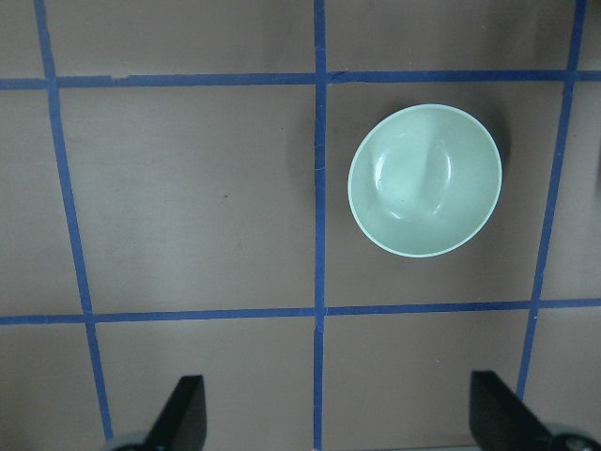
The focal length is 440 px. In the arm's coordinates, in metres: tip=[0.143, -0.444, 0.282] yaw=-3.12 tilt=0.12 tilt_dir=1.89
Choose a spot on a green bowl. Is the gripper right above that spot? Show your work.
Green bowl: at (424, 176)
Going straight down, the gripper lands at: (303, 218)
Gap right in the image ≈ 0.120 m
Gap up in the image ≈ 0.039 m
Image right, in the arm's axes = (cos(yaw), sin(yaw)) = (cos(-3.12), sin(-3.12)) = (-1.000, -0.022)
Image up, in the arm's axes = (-sin(yaw), cos(yaw)) = (0.022, -1.000)
Move = gap right * image right + gap up * image up = 0.120 * (-1.000, -0.022) + 0.039 * (0.022, -1.000) = (-0.119, -0.042) m
Target = tip + move = (0.143, -0.444) + (-0.119, -0.042) = (0.024, -0.486) m
Length of the move = sqrt((-0.119)^2 + (-0.042)^2) = 0.126 m
Lined up (within 0.02 m)? 0.126 >= 0.02, so no
